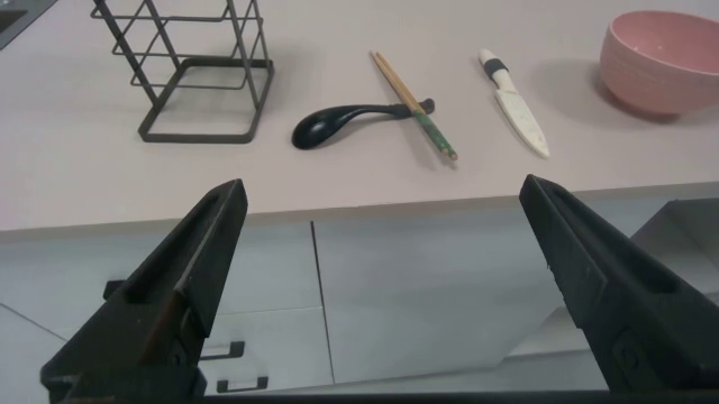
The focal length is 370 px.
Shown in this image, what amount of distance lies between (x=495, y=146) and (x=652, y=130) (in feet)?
0.656

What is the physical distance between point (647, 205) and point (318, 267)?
387 millimetres

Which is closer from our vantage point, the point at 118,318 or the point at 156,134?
the point at 118,318

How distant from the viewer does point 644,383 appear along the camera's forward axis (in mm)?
73

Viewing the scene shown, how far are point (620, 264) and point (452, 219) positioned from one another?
0.302 m

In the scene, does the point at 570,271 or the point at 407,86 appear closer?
the point at 570,271

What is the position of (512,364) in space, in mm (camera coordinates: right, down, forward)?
(424, 436, 1011)

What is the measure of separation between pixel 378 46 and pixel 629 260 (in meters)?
0.514

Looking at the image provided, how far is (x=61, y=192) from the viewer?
0.338m

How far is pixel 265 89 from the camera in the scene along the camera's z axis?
1.435 feet

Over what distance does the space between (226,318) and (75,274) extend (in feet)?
0.662

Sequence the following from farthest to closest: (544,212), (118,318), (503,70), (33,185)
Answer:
(503,70) > (33,185) > (544,212) > (118,318)

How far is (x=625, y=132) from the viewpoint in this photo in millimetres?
420

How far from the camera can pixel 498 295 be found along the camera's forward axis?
576 millimetres

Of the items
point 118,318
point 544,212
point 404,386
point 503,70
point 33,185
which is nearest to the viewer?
point 118,318

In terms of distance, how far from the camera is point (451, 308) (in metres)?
0.597

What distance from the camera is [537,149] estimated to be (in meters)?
0.385

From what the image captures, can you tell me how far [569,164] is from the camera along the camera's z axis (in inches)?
14.93

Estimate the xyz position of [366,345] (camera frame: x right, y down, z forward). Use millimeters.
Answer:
(14, 264, 699)

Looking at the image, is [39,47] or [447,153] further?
[39,47]

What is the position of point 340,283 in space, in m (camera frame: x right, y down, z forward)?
(-0.024, 0.100, 0.480)

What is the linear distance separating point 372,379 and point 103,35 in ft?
2.961

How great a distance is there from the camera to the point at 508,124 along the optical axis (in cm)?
42.1
